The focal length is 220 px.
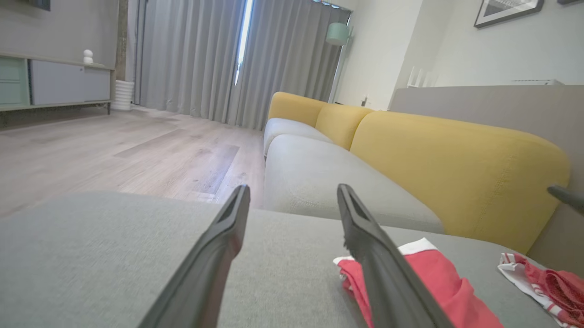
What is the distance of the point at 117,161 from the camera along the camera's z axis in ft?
4.446

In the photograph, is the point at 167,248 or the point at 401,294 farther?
the point at 167,248

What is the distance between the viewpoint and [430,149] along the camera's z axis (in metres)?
0.925

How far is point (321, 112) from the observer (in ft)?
8.710

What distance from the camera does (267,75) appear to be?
3395 mm

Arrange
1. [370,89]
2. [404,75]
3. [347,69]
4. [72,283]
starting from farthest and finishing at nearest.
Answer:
[347,69] → [370,89] → [404,75] → [72,283]

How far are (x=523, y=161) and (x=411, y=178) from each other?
0.395 meters

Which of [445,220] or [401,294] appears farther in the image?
[445,220]

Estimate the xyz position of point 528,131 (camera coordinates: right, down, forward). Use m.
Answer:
(0.931, -0.170, 0.839)

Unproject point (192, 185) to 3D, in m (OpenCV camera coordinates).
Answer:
(-0.580, 0.064, 1.292)

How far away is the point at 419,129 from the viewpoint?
1.033 metres

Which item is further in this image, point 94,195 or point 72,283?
point 94,195

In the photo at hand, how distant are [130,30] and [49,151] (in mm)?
2590

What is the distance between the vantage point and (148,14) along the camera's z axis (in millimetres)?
2939

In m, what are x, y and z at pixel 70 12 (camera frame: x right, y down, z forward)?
(-2.081, -1.523, 1.935)

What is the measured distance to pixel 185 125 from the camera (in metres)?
2.714

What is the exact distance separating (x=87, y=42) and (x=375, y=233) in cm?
335.2

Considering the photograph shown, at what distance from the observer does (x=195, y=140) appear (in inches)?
85.94

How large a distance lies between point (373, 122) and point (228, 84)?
263.1 cm

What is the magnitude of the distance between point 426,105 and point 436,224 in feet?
3.332

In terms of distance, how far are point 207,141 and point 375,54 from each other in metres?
1.922

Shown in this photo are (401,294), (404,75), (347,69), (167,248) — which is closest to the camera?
(401,294)

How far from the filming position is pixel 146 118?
258.7 centimetres
